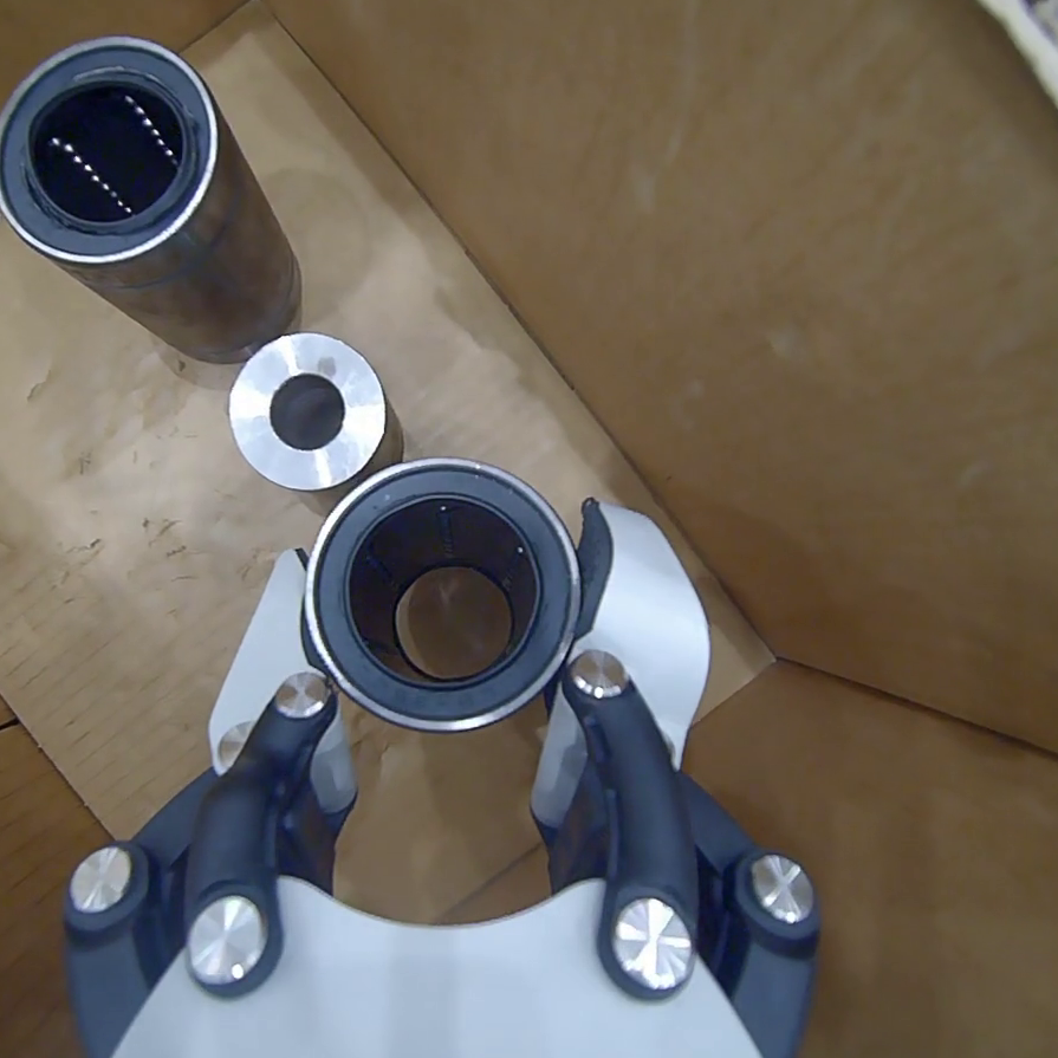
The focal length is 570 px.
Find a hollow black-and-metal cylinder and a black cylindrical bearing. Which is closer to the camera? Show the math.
Hollow black-and-metal cylinder: pixel (119, 170), depth ≈ 13.2 cm
Black cylindrical bearing: pixel (419, 517), depth ≈ 10.7 cm
Depths: 10.7 < 13.2
Answer: black cylindrical bearing
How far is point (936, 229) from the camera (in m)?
0.06
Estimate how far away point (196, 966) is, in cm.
5.4
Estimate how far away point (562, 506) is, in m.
0.18
